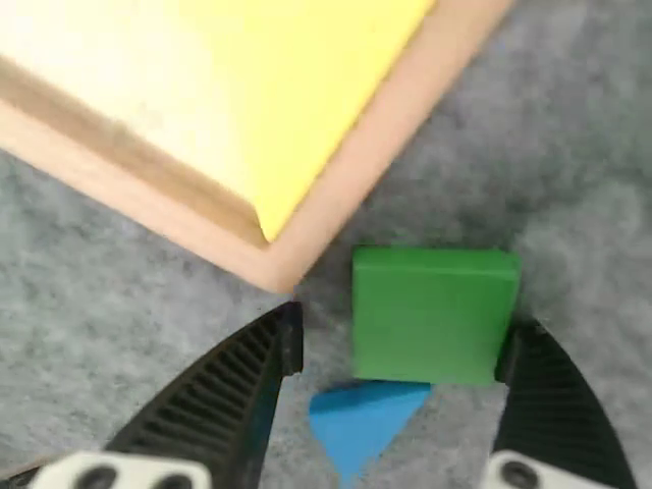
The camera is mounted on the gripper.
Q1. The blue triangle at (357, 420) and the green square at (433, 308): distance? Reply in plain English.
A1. approx 0.042m

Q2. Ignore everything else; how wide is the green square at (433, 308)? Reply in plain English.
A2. It's about 0.035m across.

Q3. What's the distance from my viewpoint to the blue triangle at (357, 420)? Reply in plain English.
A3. I'd say 0.124m.

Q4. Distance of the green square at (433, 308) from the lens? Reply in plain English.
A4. Maybe 0.104m.

